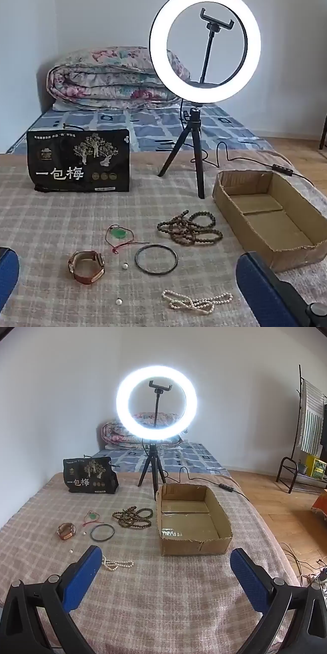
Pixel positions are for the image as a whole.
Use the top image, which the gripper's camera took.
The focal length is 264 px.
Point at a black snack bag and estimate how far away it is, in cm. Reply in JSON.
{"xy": [79, 162], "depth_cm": 59.0}
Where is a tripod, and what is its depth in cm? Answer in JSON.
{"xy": [196, 138], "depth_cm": 59.1}
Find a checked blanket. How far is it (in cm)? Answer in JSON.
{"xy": [47, 232], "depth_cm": 48.0}
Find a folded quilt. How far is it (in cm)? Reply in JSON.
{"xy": [107, 78], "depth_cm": 128.3}
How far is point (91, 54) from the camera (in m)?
1.227
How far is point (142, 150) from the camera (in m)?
0.868
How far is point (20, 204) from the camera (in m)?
0.558
